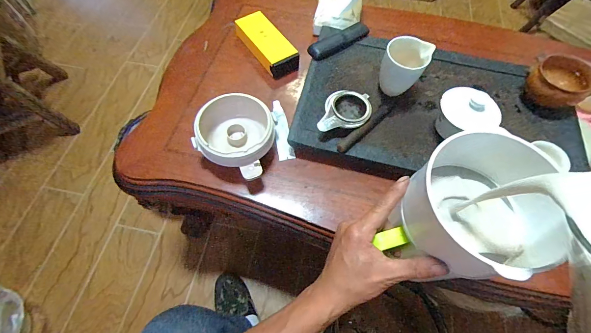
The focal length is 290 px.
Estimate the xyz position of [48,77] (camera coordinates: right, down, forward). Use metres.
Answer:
(-0.924, -0.332, 1.080)

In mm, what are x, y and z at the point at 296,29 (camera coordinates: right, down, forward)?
(3, -312, 657)

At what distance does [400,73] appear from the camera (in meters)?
0.514

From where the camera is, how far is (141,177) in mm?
485

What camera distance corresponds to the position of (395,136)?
0.506 m

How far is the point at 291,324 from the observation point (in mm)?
313

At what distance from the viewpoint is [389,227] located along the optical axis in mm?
352

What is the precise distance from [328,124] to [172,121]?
0.928 ft

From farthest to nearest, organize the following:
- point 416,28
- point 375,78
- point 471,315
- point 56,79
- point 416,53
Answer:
point 56,79
point 471,315
point 416,28
point 375,78
point 416,53

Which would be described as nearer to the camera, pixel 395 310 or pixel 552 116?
pixel 552 116

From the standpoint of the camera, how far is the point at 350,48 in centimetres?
59.0

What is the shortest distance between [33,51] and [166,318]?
1.204 meters

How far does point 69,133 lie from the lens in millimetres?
1083

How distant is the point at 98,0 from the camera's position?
139.3cm

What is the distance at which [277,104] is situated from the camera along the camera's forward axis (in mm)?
550

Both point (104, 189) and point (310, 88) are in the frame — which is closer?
point (310, 88)

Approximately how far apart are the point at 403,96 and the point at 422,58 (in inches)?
3.03

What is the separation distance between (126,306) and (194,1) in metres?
1.234

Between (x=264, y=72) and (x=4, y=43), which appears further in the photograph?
(x=4, y=43)

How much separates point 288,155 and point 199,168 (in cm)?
15.7

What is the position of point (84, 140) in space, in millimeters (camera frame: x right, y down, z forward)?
(-769, -94, 1050)

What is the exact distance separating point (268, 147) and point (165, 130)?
195 millimetres

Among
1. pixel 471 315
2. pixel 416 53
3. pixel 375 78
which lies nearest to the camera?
pixel 416 53
